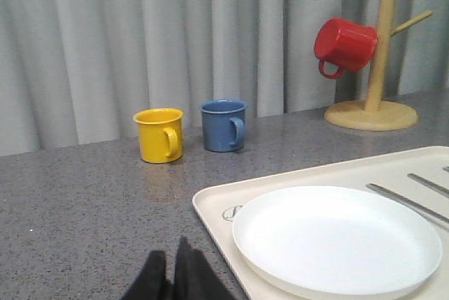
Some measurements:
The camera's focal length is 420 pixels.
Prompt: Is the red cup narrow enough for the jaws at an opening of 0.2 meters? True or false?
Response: true

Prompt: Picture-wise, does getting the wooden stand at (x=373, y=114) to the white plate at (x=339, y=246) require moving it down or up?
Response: down

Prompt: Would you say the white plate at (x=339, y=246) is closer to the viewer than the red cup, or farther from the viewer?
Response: closer

